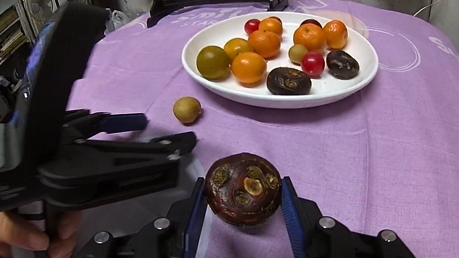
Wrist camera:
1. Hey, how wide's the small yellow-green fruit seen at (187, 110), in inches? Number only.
1.1
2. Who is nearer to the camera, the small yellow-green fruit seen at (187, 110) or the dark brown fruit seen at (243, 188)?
dark brown fruit
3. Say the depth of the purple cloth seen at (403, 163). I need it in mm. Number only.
146
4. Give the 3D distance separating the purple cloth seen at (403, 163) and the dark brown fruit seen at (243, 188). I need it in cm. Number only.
14.4
